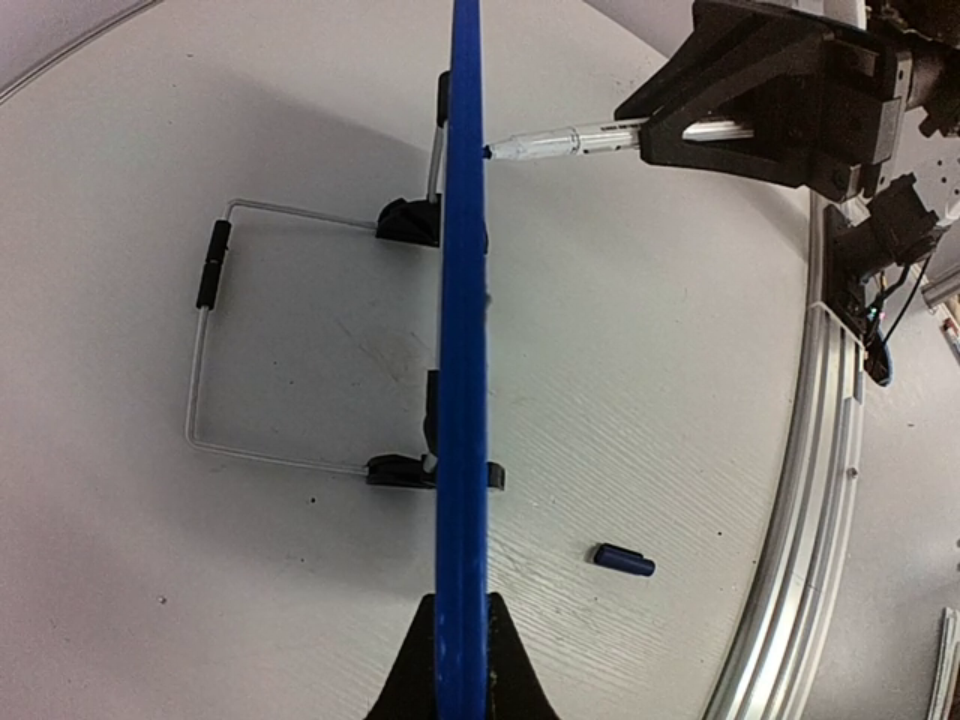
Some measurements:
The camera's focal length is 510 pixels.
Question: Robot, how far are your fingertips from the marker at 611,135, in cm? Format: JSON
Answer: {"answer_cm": 14.3}

